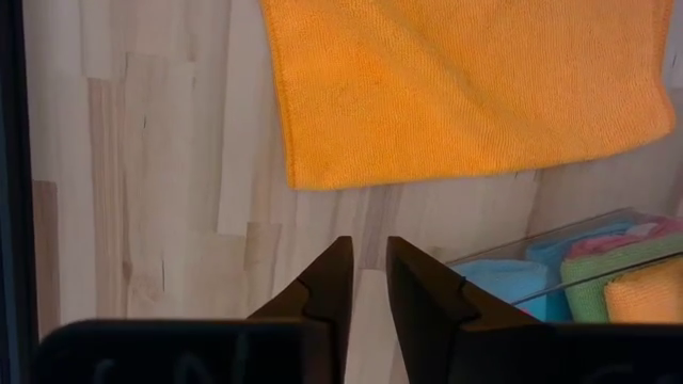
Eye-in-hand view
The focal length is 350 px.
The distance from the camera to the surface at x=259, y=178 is 262 mm.
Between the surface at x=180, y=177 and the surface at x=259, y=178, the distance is 58 mm.
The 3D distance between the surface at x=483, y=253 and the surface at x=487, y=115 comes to 116 mm.
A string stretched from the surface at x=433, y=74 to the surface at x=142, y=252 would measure 259 mm.
